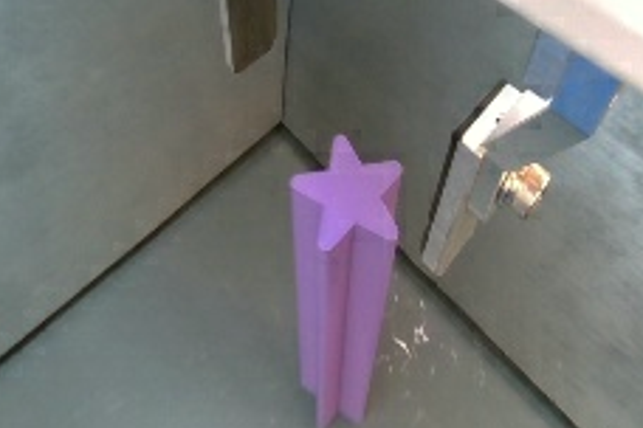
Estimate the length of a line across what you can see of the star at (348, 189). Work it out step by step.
Actual span ≈ 3.7 cm
Opposite edges: (304, 196), (399, 183)
Apparent span = √((399 − 304)² + (196 − 183)²) = 96 px
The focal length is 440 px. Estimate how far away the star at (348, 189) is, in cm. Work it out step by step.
Distance from the camera = focal length × actual span / apparent span = 440 × 3.7 / 96 = 17.0 cm
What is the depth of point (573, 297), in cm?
26.4
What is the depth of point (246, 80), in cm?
37.1
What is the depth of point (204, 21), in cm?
35.0
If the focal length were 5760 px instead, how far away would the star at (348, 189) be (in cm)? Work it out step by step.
Distance from the camera = focal length × actual span / apparent span = 5760 × 3.7 / 96 = 222.0 cm
